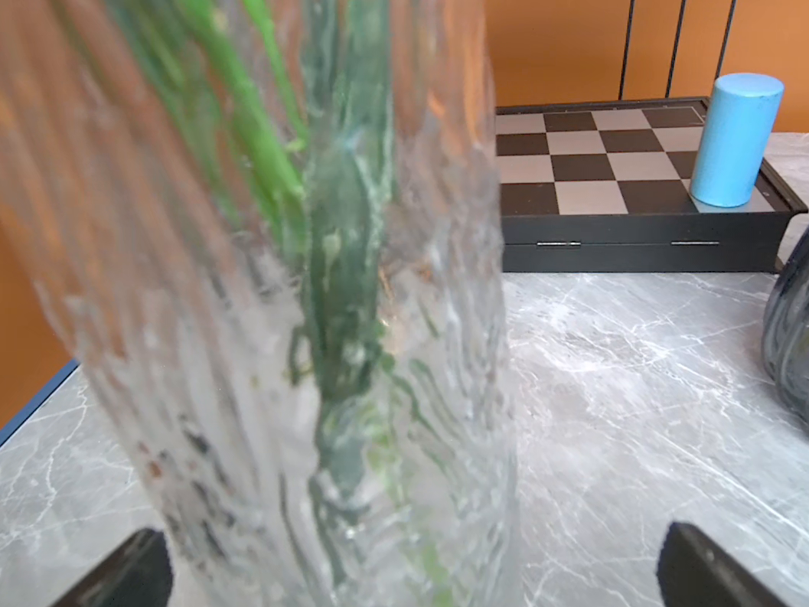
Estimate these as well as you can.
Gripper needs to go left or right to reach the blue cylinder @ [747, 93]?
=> It's right for the blue cylinder @ [747, 93].
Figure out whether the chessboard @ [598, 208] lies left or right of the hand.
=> Right.
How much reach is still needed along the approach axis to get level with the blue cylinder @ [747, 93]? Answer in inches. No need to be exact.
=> 7 in forward.
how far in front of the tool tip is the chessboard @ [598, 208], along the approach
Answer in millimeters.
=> 204 mm in the pointing direction.
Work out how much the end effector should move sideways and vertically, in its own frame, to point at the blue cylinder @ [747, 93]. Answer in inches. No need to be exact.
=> Move the gripper 6 in right and 2 in up.
